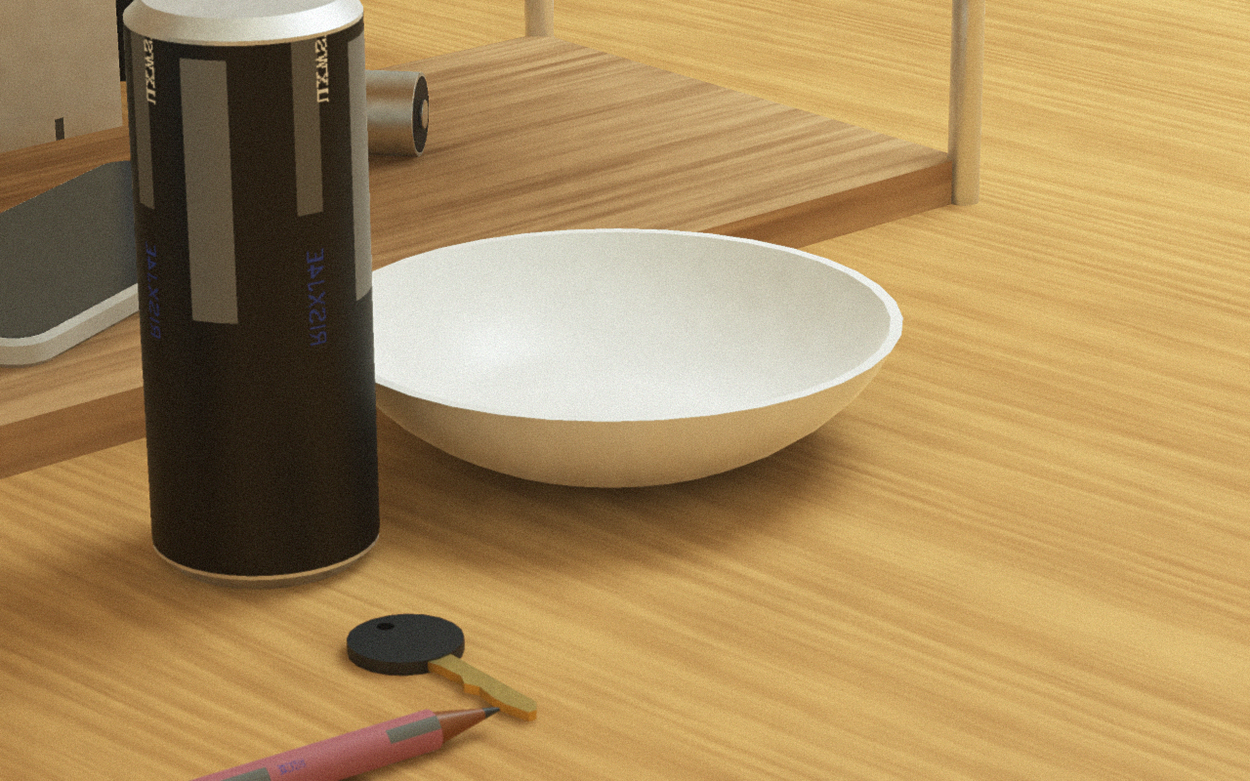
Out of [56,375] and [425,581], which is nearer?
[425,581]

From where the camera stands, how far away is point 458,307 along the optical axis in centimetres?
92.2

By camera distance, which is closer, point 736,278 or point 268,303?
point 268,303

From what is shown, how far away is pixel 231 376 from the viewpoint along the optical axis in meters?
0.776

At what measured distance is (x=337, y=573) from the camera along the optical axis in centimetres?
80.6

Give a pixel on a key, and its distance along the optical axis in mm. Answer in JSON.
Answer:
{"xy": [428, 654], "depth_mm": 757}

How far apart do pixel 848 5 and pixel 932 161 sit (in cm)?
24.9

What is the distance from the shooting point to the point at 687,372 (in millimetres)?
918

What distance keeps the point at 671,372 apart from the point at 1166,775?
9.70 inches

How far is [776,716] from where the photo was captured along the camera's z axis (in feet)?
2.412

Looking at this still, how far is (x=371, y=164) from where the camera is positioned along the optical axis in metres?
1.065

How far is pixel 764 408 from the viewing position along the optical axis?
81.6 cm

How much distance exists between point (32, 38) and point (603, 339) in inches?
10.81

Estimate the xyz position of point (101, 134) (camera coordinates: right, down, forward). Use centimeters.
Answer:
(-16.5, -8.1, 109.7)

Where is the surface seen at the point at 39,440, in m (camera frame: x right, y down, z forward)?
(-0.145, 0.012, 0.867)

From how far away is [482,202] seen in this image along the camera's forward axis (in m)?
1.028

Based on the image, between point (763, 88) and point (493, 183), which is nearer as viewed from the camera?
point (493, 183)

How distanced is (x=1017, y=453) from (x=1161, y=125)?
0.997 feet
